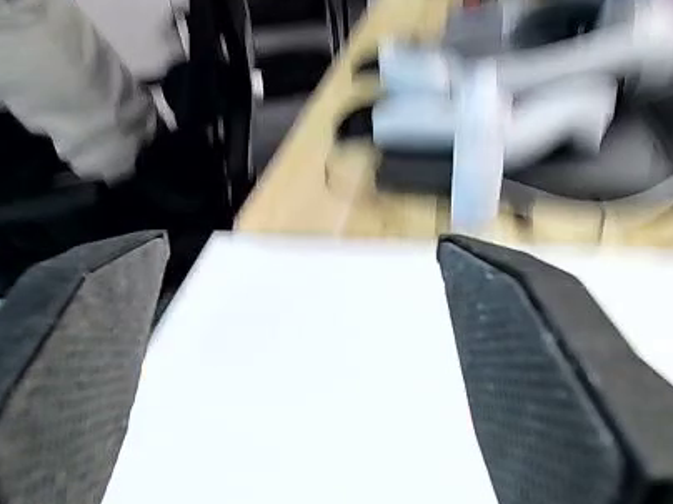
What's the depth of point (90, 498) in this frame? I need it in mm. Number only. 68
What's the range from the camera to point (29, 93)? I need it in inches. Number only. 30.9
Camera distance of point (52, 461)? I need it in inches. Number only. 2.3
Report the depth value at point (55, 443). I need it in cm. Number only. 5.9
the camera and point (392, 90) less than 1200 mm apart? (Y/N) Y
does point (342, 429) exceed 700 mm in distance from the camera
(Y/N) N
